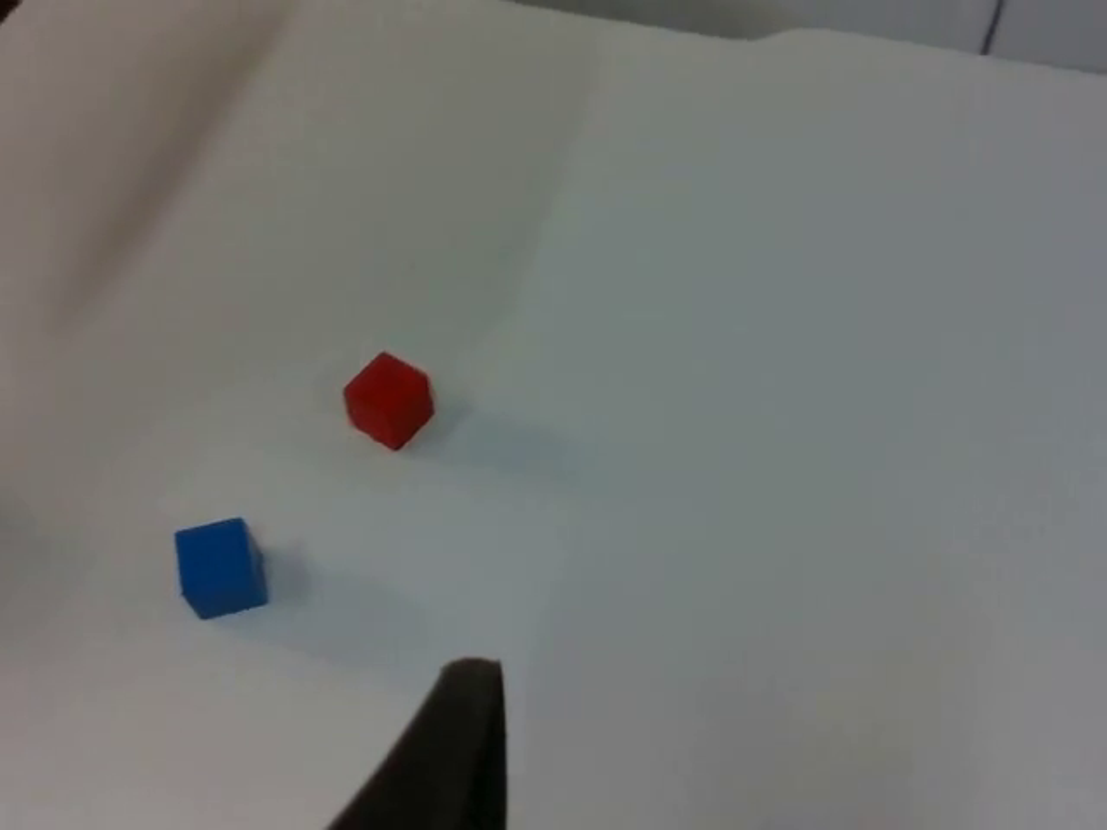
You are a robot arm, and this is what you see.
Which of the small blue block @ [220, 569] or the small red cube @ [390, 405] leaves more empty space between itself and the bottom of the image? Answer: the small red cube
If the small red cube @ [390, 405] and the small blue block @ [220, 569] swapped places, which way would the small red cube @ [390, 405] have to move across the image, right or left? Answer: left
With the camera looking straight north, which compass direction, east or west, leads from the small red cube @ [390, 405] toward the small blue block @ [220, 569]? Answer: west
